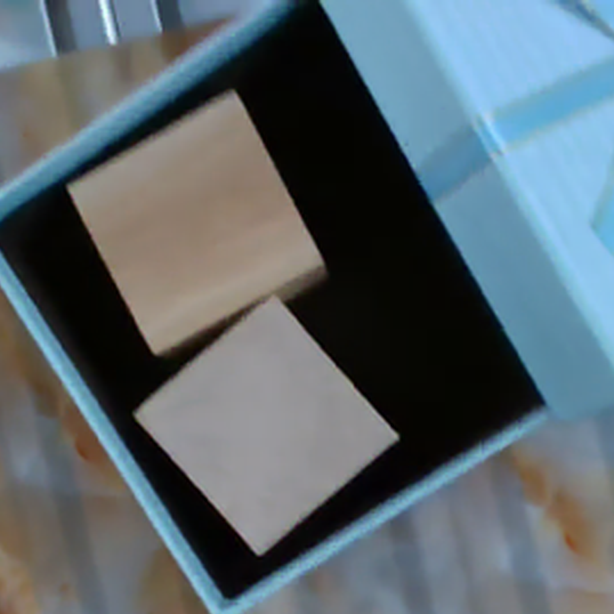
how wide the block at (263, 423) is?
6 cm

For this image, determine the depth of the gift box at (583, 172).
28 cm

